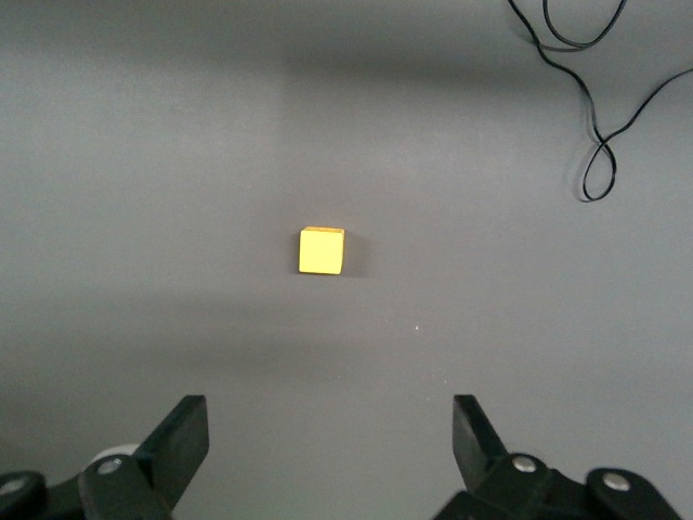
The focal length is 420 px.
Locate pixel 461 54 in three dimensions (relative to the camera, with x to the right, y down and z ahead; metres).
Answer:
(0.137, -0.251, 0.505)

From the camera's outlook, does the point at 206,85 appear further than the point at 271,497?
No

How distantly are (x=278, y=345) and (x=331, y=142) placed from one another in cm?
27.5

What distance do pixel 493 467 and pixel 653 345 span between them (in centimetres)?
58.7

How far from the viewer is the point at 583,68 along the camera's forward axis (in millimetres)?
507

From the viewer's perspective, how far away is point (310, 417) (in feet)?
1.91

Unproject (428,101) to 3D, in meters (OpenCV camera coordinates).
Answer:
(0.097, -0.197, 0.514)

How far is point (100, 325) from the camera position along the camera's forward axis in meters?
0.56

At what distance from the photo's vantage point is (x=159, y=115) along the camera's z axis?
519 mm

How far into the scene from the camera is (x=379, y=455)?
59.1 centimetres

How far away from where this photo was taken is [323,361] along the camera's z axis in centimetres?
56.9

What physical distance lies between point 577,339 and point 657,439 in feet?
0.63

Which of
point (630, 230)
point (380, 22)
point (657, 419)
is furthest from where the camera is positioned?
point (657, 419)

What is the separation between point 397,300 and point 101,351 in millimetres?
411

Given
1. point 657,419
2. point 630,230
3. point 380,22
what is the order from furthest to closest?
point 657,419 → point 630,230 → point 380,22

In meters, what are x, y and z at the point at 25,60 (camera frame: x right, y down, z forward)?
(-0.398, -0.247, 0.511)

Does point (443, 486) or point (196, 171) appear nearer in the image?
point (196, 171)

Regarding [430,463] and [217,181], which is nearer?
[217,181]

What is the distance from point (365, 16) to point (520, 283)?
385 mm

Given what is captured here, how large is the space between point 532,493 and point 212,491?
629mm

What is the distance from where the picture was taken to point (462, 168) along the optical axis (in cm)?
52.7

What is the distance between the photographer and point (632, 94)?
51.0cm

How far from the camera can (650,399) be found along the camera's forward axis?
1.880 feet
